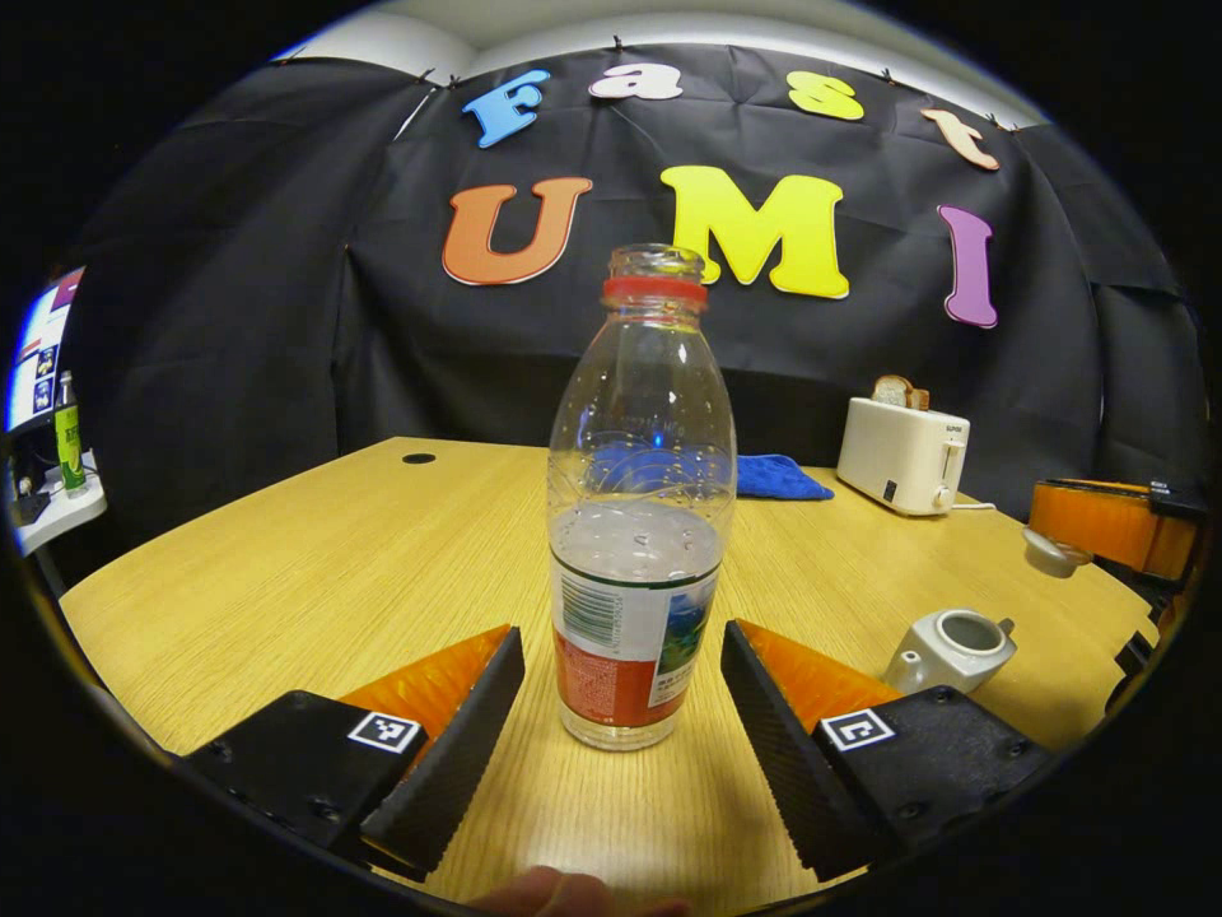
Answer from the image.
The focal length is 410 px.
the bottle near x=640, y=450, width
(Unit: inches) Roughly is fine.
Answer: 2 in
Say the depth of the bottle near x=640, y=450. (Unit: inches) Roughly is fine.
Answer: Its depth is about 4 in.
